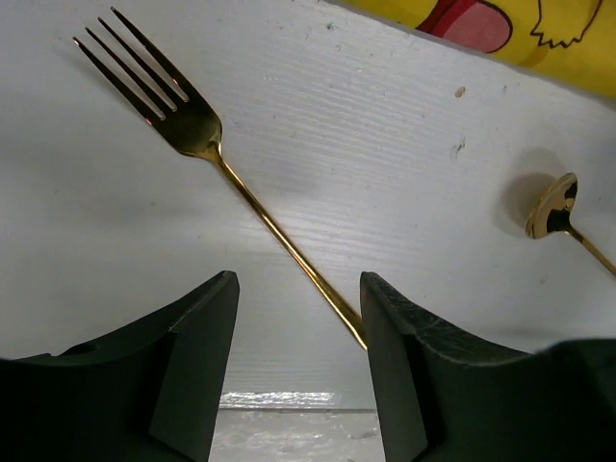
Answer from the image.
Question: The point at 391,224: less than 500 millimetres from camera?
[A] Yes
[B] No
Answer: A

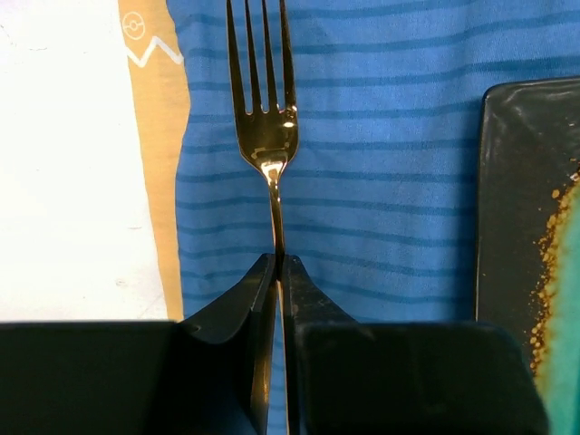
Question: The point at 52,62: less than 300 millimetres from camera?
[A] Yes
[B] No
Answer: A

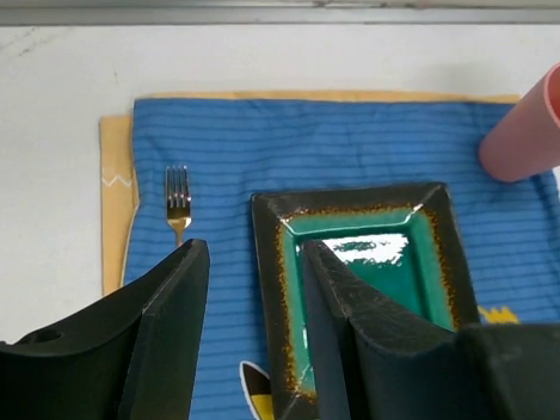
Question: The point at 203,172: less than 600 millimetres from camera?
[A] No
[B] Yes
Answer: B

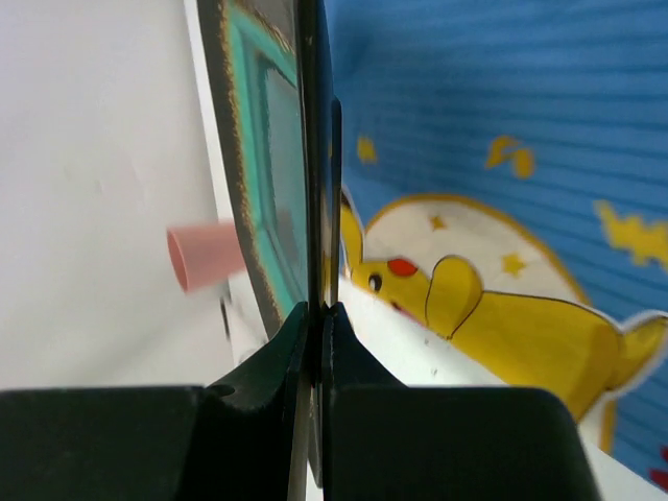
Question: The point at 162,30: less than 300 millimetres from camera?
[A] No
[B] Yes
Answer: A

